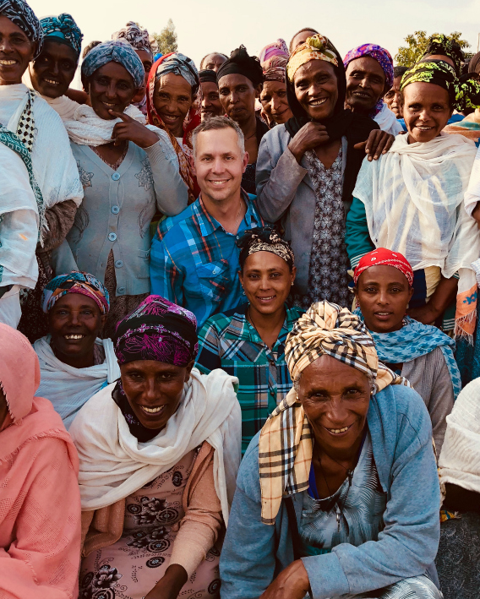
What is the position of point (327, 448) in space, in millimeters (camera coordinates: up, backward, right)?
(-555, -2628, 326)

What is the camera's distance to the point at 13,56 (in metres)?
3.68

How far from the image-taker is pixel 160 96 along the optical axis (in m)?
4.61

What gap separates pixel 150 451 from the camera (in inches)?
117

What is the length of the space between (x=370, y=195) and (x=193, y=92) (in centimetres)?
142

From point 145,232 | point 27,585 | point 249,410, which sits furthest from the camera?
point 145,232

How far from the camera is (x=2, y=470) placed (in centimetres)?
262

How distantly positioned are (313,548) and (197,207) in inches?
86.0

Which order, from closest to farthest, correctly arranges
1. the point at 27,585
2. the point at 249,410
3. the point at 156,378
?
the point at 27,585, the point at 156,378, the point at 249,410

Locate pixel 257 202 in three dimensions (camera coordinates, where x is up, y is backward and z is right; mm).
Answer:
(620, -4447, 110)

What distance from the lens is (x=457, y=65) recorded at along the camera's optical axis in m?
4.61

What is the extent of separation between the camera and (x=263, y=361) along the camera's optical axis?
3.63m

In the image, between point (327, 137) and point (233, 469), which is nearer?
point (233, 469)

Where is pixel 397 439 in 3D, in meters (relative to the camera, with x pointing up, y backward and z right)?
(-0.52, -2.59, 0.58)

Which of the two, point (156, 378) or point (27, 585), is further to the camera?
point (156, 378)

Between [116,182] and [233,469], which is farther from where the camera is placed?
[116,182]

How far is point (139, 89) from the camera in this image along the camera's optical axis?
441 cm

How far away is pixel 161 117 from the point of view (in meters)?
4.71

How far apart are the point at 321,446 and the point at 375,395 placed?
0.28 m

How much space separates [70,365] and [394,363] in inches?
66.2

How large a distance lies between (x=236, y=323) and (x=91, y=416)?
3.23 ft

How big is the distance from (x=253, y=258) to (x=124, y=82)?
1385 mm

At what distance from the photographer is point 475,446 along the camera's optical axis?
3.20 m
